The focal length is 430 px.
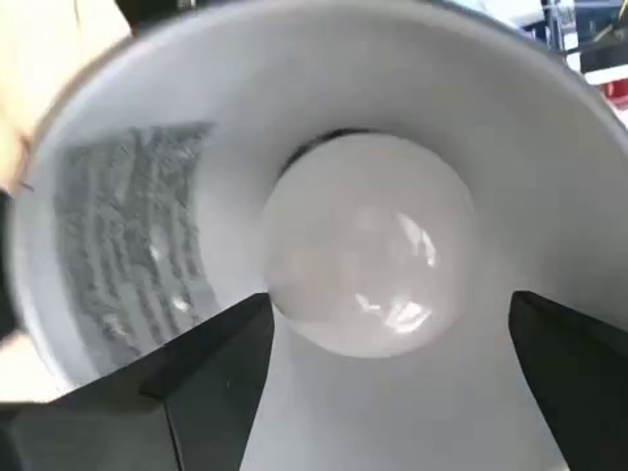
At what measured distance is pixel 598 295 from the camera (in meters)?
0.100

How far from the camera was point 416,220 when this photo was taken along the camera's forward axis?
120 mm

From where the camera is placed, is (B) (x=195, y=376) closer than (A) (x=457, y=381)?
Yes

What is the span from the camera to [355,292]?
0.396 ft

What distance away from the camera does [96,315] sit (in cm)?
11.1

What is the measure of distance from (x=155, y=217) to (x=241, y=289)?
34mm

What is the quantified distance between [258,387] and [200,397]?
2.8cm

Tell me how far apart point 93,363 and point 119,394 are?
56 mm

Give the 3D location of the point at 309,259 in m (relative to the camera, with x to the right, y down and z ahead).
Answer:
(-0.001, 0.007, 0.125)

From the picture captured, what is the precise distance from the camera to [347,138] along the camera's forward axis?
0.127 meters

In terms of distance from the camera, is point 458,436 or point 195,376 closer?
point 195,376

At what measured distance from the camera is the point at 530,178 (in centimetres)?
10.8

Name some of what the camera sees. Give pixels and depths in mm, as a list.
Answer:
- lamp shade [165,262]: 123 mm
- bulb [370,259]: 120 mm

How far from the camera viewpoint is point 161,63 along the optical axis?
0.296 feet

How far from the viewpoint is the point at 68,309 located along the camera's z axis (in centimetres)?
10.7

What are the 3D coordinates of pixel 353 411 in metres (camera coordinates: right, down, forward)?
(0.013, 0.058, 0.139)

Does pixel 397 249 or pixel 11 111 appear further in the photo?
pixel 11 111

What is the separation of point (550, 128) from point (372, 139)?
0.049m
